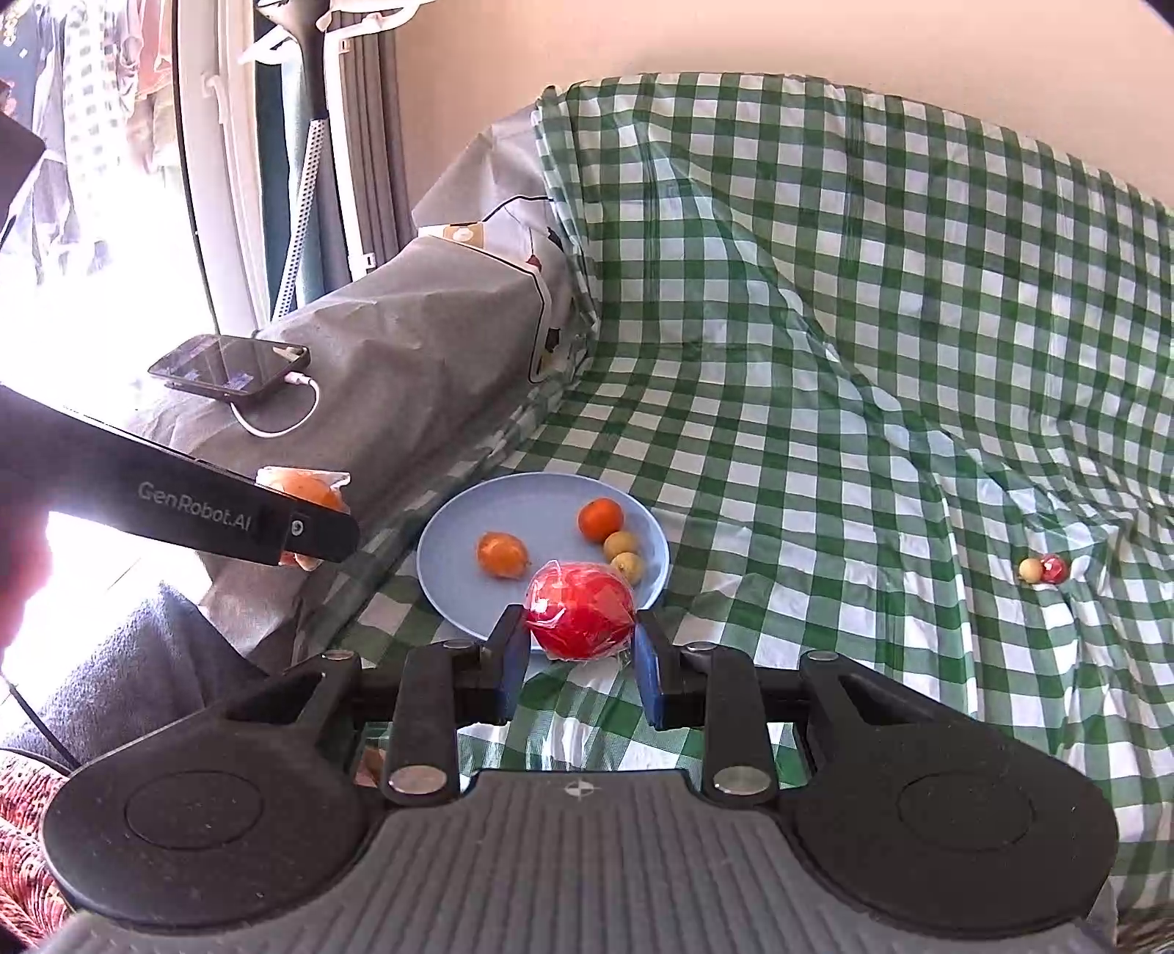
Edge to edge, how wide is the wrapped red fruit? (in inches) Just the number.
Answer:
1.0
